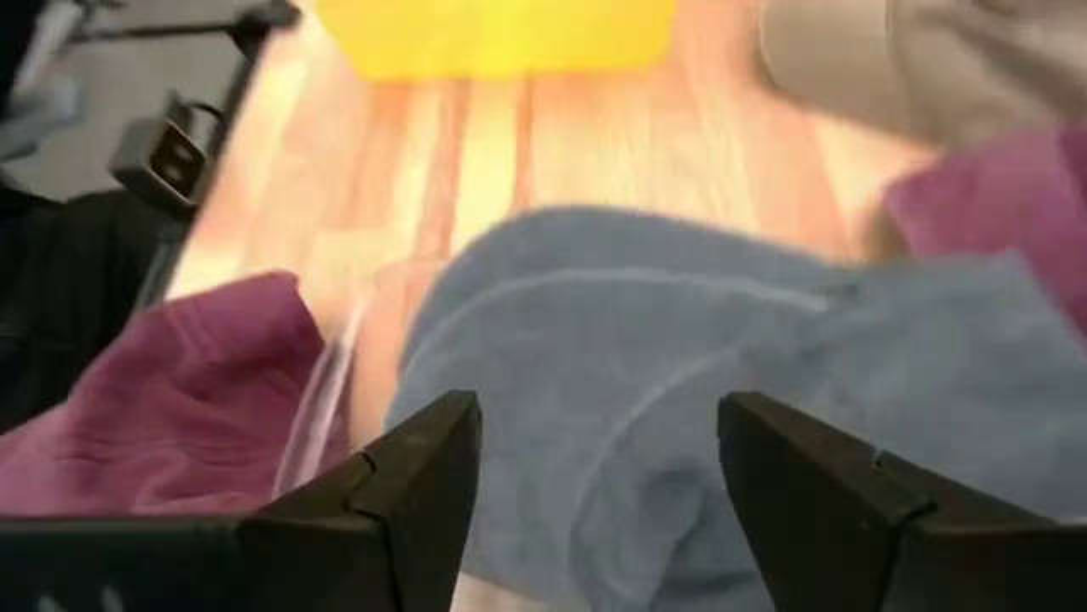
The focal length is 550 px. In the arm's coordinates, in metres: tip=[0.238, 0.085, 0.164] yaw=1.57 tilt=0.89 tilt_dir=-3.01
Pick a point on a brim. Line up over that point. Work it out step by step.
Brim: at (824, 36)
Where the gripper would land: (626, 524)
Error right in the image ≈ 0.146 m
Error up in the image ≈ 0.282 m
Image right, in the arm's axes = (cos(yaw), sin(yaw)) = (cos(1.57), sin(1.57)) = (0.001, 1.000)
Image up, in the arm's axes = (-sin(yaw), cos(yaw)) = (-1.000, 0.001)
Move = error right × image right + error up × image up = 0.146 × (0.001, 1.000) + 0.282 × (-1.000, 0.001) = (-0.282, 0.146) m
Target = tip + move = (0.238, 0.085) + (-0.282, 0.146) = (-0.044, 0.231) m
Length of the move = √((-0.282)² + 0.146²) = 0.318 m
Lined up before moving (within 0.02 m)? 0.318 ≥ 0.02, so no
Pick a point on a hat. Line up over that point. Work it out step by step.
Hat: at (953, 70)
Where the gripper would land: (626, 524)
Error right in the image ≈ 0.205 m
Error up in the image ≈ 0.236 m
Image right, in the arm's axes = (cos(yaw), sin(yaw)) = (cos(1.57), sin(1.57)) = (0.001, 1.000)
Image up, in the arm's axes = (-sin(yaw), cos(yaw)) = (-1.000, 0.001)
Move = error right × image right + error up × image up = 0.205 × (0.001, 1.000) + 0.236 × (-1.000, 0.001) = (-0.236, 0.205) m
Target = tip + move = (0.238, 0.085) + (-0.236, 0.205) = (0.002, 0.290) m
Length of the move = √((-0.236)² + 0.205²) = 0.313 m
Lined up before moving (within 0.02 m)? 0.313 ≥ 0.02, so no
